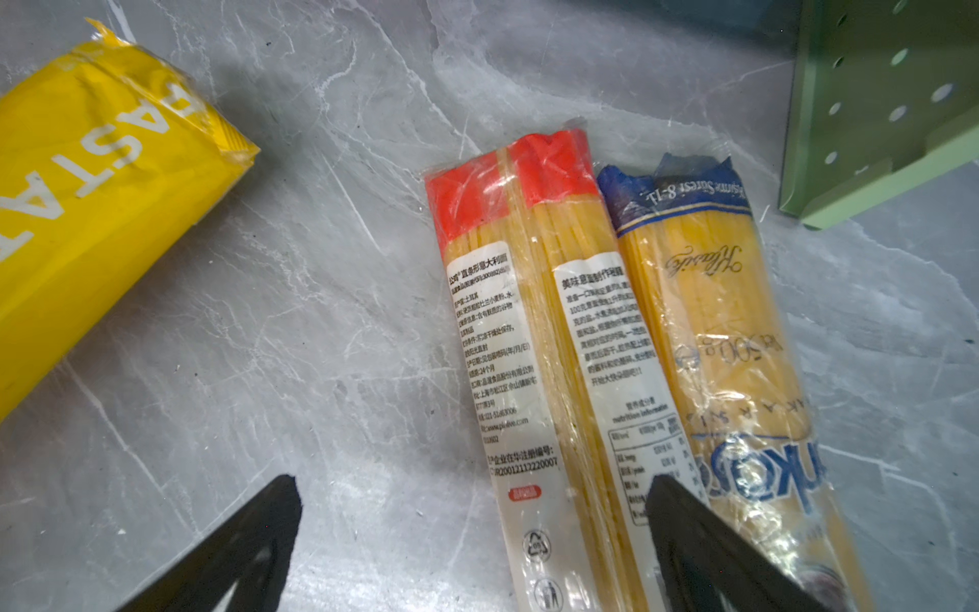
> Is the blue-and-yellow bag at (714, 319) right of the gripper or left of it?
Looks like right.
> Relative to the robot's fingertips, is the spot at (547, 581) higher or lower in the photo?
The spot at (547, 581) is lower in the photo.
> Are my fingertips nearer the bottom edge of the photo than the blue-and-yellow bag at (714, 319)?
Yes.
